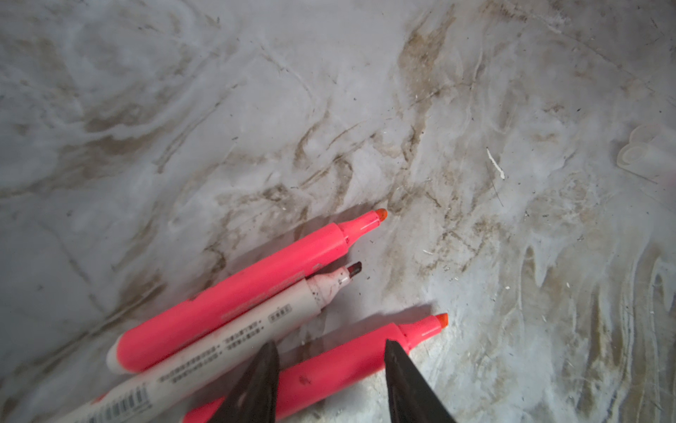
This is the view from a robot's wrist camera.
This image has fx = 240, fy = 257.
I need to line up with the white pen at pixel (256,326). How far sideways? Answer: left 29 millimeters
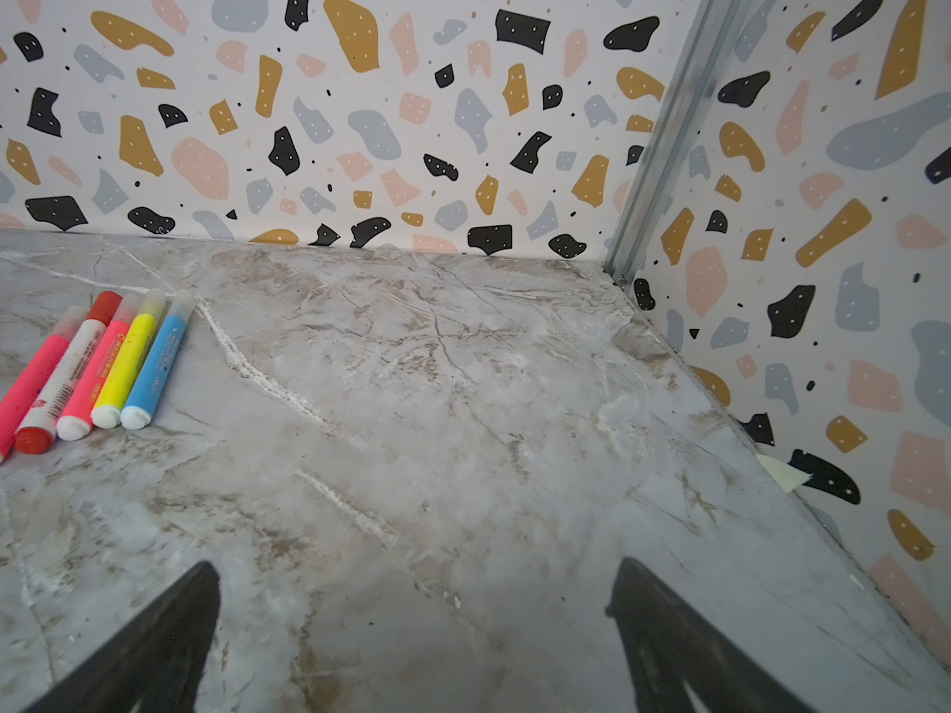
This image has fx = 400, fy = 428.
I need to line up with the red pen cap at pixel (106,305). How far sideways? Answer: left 237 millimeters
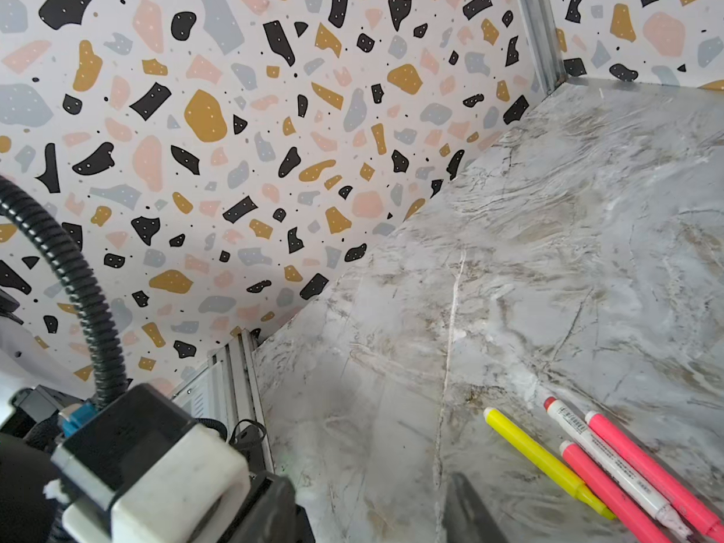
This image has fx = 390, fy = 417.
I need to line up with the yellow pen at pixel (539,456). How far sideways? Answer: right 148 millimeters
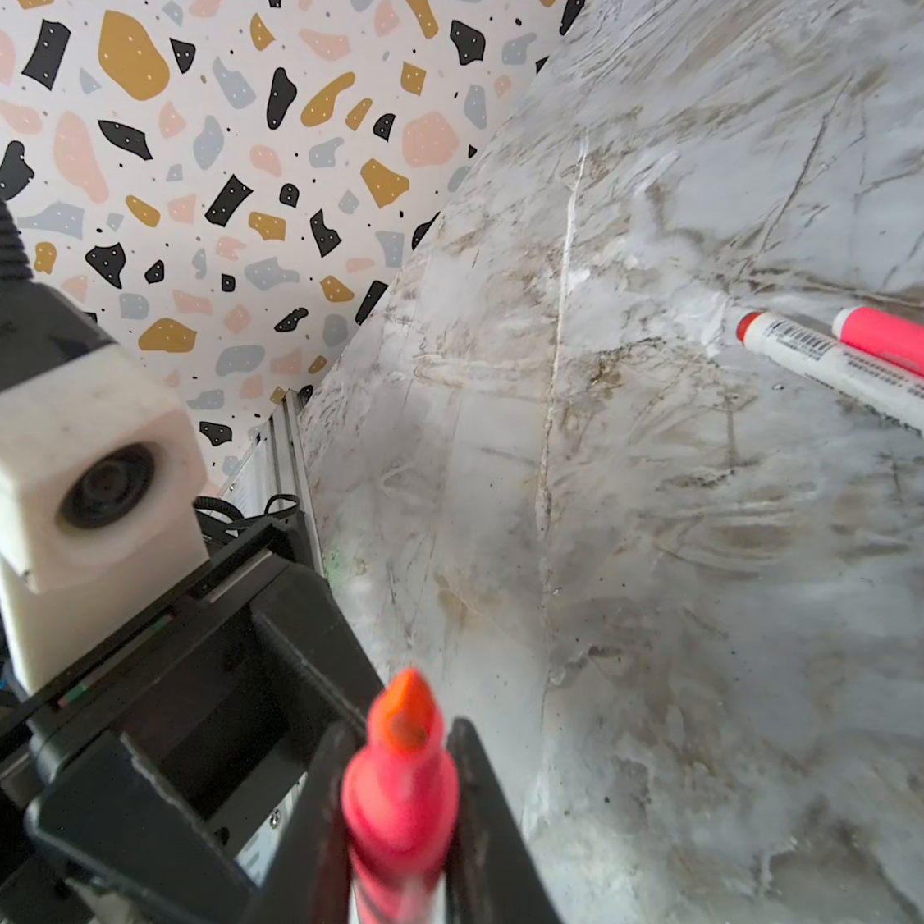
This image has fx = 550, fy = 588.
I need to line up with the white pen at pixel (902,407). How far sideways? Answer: right 164 millimeters
